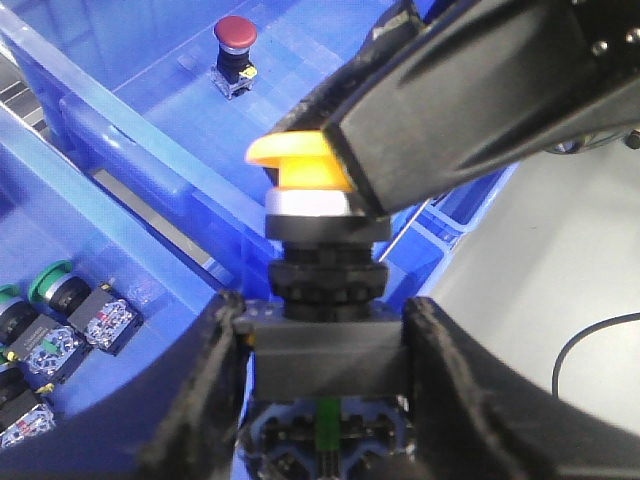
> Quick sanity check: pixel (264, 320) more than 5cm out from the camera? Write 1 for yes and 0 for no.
1
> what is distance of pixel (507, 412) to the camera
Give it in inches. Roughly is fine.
Somewhere near 3in.
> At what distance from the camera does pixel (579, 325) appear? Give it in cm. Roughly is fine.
I'd say 126cm.
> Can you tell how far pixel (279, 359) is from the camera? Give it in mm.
The camera is 103mm from pixel (279, 359).
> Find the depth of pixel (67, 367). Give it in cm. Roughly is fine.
It's roughly 35cm from the lens.
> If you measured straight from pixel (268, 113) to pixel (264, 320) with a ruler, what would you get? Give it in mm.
Best guess: 431mm.
